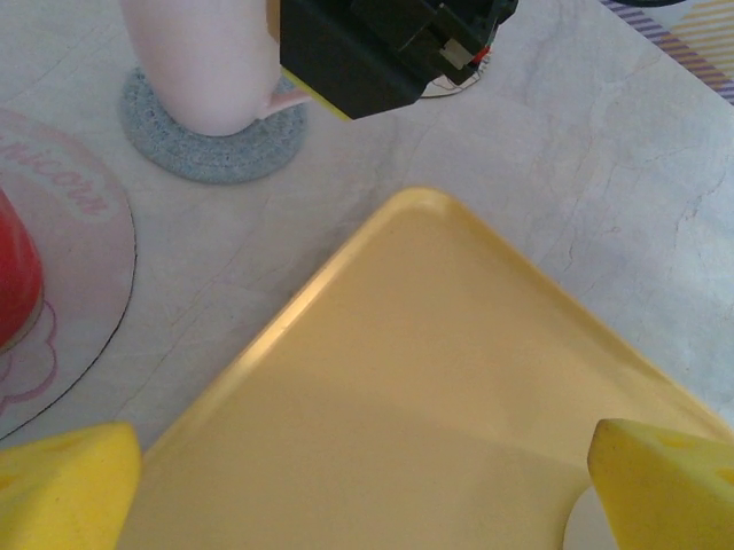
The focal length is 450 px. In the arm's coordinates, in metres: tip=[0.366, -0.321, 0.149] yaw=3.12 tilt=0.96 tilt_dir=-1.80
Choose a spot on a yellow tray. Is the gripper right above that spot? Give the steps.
Yellow tray: pixel (436, 379)
Spot straight below the gripper: (285, 478)
Error right in the picture: about 0.076 m
Error up in the picture: about 0.048 m
Picture right, in the arm's axes = (cos(yaw), sin(yaw)) = (cos(3.12), sin(3.12)) = (-1.000, 0.022)
Picture up, in the arm's axes = (-sin(yaw), cos(yaw)) = (-0.022, -1.000)
Move = error right * picture right + error up * picture up = 0.076 * (-1.000, 0.022) + 0.048 * (-0.022, -1.000) = (-0.077, -0.046) m
Target = tip + move = (0.366, -0.321) + (-0.077, -0.046) = (0.289, -0.367) m
Distance to move = sqrt((-0.077)^2 + (-0.046)^2) = 0.090 m
Lined up (within 0.02 m)? 0.090 >= 0.02, so no
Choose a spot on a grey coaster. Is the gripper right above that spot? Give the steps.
Grey coaster: pixel (216, 147)
Spot straight below the gripper: (285, 478)
Error right in the picture: about -0.051 m
Error up in the picture: about 0.169 m
Picture right, in the arm's axes = (cos(yaw), sin(yaw)) = (cos(3.12), sin(3.12)) = (-1.000, 0.022)
Picture up, in the arm's axes = (-sin(yaw), cos(yaw)) = (-0.022, -1.000)
Move = error right * picture right + error up * picture up = -0.051 * (-1.000, 0.022) + 0.169 * (-0.022, -1.000) = (0.047, -0.170) m
Target = tip + move = (0.366, -0.321) + (0.047, -0.170) = (0.413, -0.491) m
Distance to move = sqrt(0.047^2 + (-0.170)^2) = 0.176 m
Lined up (within 0.02 m)? 0.176 >= 0.02, so no
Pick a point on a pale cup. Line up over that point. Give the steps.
Pale cup: pixel (202, 57)
Spot straight below the gripper: (285, 478)
Error right in the picture: about -0.055 m
Error up in the picture: about 0.160 m
Picture right, in the arm's axes = (cos(yaw), sin(yaw)) = (cos(3.12), sin(3.12)) = (-1.000, 0.022)
Picture up, in the arm's axes = (-sin(yaw), cos(yaw)) = (-0.022, -1.000)
Move = error right * picture right + error up * picture up = -0.055 * (-1.000, 0.022) + 0.160 * (-0.022, -1.000) = (0.051, -0.161) m
Target = tip + move = (0.366, -0.321) + (0.051, -0.161) = (0.417, -0.482) m
Distance to move = sqrt(0.051^2 + (-0.161)^2) = 0.169 m
Lined up before the move (within 0.02 m)? 0.169 >= 0.02, so no
